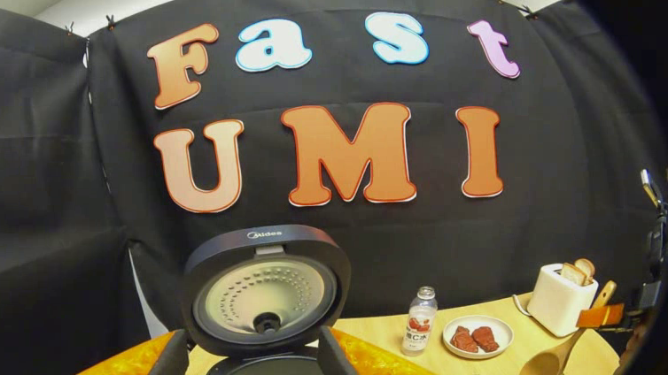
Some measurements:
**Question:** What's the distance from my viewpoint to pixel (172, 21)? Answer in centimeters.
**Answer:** around 77.4 centimeters

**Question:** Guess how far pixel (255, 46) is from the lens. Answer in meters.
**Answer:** around 0.759 meters

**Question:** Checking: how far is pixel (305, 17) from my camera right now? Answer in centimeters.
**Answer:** around 73.6 centimeters

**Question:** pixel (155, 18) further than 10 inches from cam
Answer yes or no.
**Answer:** yes

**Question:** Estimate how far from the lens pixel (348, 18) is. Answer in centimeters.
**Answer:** around 72.3 centimeters

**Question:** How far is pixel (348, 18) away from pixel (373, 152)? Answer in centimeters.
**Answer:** around 47.7 centimeters

